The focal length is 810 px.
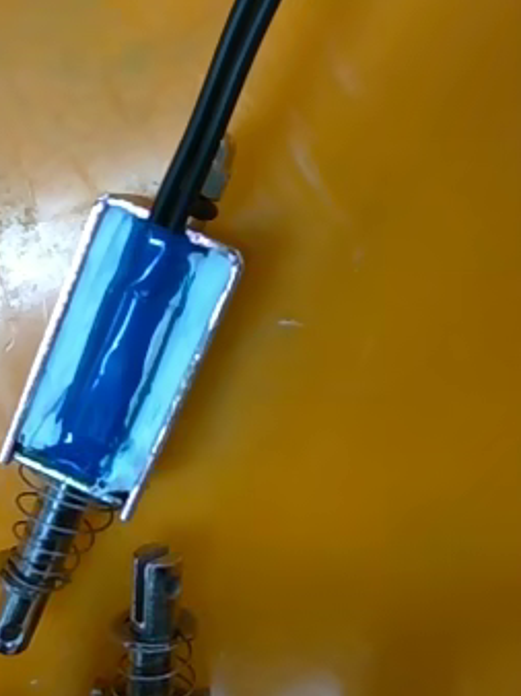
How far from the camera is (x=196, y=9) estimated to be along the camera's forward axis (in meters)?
0.09

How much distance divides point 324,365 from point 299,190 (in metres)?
0.02

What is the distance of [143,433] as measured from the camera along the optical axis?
81 millimetres

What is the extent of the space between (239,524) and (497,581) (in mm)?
32

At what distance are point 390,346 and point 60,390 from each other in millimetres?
37

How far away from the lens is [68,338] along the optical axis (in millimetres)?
80

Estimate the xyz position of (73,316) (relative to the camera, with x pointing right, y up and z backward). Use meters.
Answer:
(-0.019, 0.003, -0.079)

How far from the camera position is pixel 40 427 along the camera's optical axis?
0.08m

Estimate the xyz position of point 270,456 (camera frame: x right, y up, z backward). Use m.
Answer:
(0.001, -0.013, -0.096)

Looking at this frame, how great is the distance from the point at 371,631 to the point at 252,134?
0.06 m

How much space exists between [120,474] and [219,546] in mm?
22

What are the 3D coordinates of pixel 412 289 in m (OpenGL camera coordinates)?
(0.017, 0.006, -0.092)

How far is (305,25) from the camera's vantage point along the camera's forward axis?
8.7 centimetres

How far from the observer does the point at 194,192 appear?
0.07 metres

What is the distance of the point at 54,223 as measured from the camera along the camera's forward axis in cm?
9.0

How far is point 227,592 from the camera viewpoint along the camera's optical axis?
0.10 m

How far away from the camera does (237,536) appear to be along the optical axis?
97 mm
